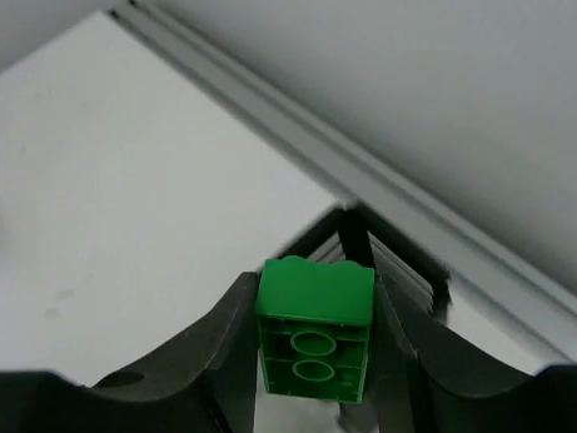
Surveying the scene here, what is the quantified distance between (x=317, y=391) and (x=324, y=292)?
0.040m

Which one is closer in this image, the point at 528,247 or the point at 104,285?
the point at 528,247

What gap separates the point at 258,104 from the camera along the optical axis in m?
0.497

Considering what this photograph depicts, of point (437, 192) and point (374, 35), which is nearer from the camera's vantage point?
point (374, 35)

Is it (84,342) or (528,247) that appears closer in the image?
(528,247)

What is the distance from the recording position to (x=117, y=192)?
0.470 meters

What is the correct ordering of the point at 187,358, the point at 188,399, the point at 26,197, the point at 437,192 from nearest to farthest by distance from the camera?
1. the point at 188,399
2. the point at 187,358
3. the point at 437,192
4. the point at 26,197

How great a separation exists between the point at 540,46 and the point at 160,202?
331 millimetres

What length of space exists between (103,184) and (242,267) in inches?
7.04

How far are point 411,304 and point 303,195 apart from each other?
303mm

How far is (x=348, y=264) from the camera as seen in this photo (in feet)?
0.453

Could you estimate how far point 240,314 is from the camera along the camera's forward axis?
0.368ft

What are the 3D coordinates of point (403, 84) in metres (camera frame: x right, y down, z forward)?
(0.082, -0.093, 0.343)

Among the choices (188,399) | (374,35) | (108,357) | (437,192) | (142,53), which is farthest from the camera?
(142,53)

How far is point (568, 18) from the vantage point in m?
0.206

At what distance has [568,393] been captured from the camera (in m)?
0.036

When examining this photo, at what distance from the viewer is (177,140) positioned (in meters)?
0.490

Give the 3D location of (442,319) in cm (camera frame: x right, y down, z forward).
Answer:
(7.6, 5.1, 23.7)

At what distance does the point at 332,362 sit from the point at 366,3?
0.250 meters

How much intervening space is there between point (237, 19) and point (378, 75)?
0.195 m

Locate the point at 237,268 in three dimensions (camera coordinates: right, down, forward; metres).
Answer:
(-0.040, 0.041, 0.393)

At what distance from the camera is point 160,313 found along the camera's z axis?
1.271 ft

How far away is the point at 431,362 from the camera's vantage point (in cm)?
8.3
